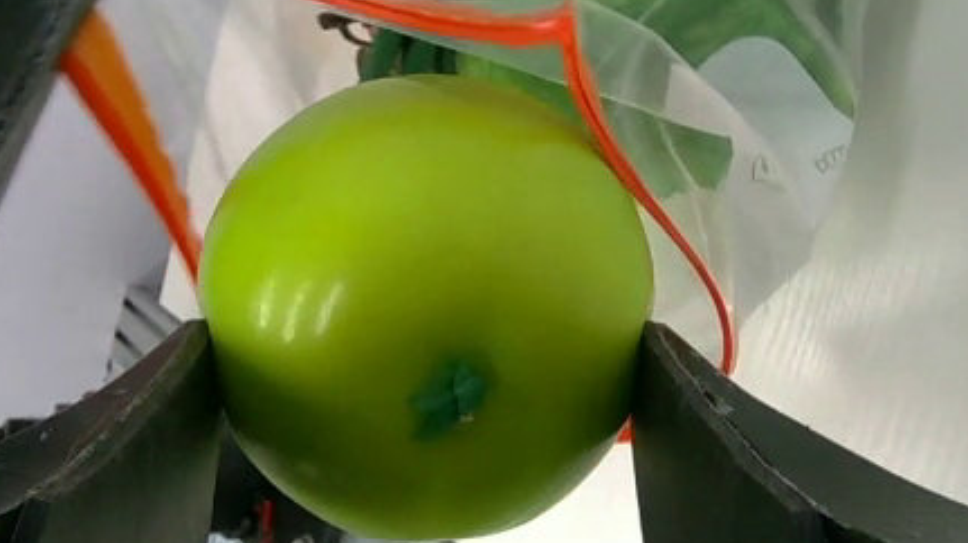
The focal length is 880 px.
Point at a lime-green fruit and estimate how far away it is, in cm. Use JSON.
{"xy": [430, 306], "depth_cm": 11.6}
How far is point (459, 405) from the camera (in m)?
0.12
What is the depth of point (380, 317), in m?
0.12
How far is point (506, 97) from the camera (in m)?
0.14
